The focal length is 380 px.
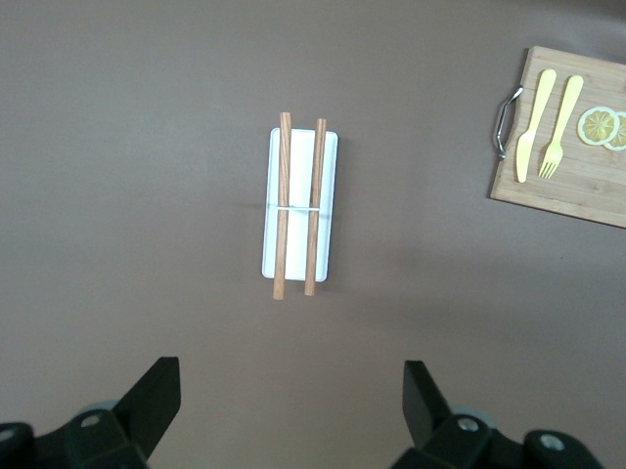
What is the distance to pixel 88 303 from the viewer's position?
63.3 centimetres

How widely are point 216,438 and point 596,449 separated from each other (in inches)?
26.13

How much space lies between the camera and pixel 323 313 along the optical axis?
2.082 ft

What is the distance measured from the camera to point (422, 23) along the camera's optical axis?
0.585 meters

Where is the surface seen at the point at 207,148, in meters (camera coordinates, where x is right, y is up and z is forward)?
(-0.173, 0.145, 0.605)

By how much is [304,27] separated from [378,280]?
1.371 ft

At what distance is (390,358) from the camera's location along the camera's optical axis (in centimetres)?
64.3

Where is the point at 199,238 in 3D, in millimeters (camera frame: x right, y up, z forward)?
(-192, 0, 621)

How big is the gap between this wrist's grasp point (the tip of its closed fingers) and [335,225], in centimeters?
46.4

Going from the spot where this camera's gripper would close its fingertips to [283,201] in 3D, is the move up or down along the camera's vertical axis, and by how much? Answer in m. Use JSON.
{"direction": "up", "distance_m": 0.109}

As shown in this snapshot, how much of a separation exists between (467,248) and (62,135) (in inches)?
26.82

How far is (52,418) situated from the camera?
655mm

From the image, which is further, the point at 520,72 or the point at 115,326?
the point at 115,326

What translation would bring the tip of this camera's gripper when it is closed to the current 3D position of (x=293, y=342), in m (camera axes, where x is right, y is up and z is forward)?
(-0.027, -0.113, 0.476)

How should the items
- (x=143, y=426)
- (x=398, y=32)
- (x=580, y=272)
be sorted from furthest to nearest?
(x=580, y=272)
(x=398, y=32)
(x=143, y=426)

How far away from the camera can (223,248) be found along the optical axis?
62.3 centimetres

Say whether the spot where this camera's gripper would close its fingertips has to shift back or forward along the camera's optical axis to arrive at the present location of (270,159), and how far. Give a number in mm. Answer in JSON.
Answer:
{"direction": "forward", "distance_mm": 430}

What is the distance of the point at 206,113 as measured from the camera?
0.600m

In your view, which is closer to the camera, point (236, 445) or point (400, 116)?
point (400, 116)

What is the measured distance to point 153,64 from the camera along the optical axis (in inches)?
23.28

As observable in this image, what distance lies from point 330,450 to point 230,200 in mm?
467

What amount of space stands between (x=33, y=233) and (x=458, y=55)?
74.3 centimetres

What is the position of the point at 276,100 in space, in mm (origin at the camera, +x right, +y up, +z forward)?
(-63, 219, 597)

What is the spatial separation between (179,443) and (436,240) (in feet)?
1.855

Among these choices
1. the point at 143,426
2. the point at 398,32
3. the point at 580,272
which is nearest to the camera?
the point at 143,426

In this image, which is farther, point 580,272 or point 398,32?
point 580,272

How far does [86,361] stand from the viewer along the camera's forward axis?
64.4cm
